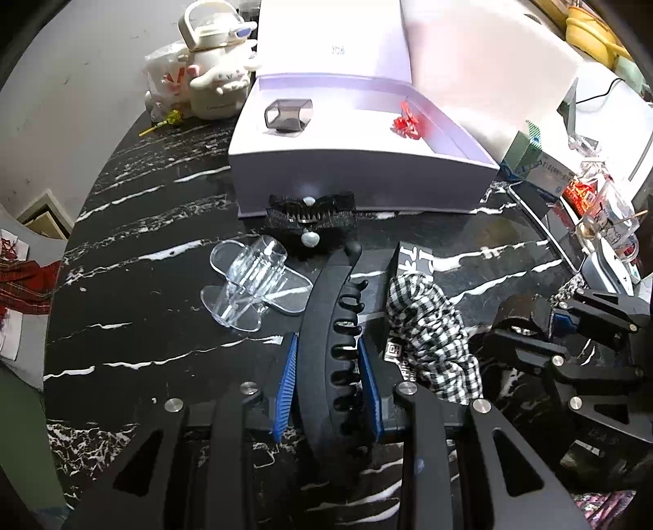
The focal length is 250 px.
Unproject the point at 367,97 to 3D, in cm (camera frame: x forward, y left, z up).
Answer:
(29.4, -6.1, 26.1)

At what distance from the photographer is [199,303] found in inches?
5.84

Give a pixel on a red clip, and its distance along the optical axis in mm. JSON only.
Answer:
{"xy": [410, 122], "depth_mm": 264}

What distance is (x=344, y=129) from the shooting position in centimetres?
27.3

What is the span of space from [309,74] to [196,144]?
17.7 cm

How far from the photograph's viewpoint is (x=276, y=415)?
0.071 meters

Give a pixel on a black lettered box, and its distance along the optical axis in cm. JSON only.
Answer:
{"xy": [412, 261], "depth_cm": 15.3}

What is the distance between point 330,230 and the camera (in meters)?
0.158

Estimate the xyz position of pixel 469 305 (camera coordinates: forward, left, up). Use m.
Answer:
(0.161, -0.105, -0.022)

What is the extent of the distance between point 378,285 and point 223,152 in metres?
0.221

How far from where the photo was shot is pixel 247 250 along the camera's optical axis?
144mm

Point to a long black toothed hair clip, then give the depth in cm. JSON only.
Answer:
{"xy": [327, 302], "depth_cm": 12.0}

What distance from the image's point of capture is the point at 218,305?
13.5 centimetres

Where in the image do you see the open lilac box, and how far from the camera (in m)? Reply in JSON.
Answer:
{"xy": [359, 175], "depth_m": 0.170}

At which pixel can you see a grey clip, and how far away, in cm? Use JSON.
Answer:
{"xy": [288, 116], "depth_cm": 23.4}

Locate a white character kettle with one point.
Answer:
(216,69)

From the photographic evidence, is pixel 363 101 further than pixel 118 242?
Yes

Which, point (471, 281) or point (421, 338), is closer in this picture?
point (421, 338)

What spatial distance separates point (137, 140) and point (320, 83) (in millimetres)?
298

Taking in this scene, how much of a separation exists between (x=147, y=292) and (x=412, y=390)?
177 millimetres

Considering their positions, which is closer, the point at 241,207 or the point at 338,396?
the point at 338,396

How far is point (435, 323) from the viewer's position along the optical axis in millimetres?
107

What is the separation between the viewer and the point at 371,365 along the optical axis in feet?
0.307
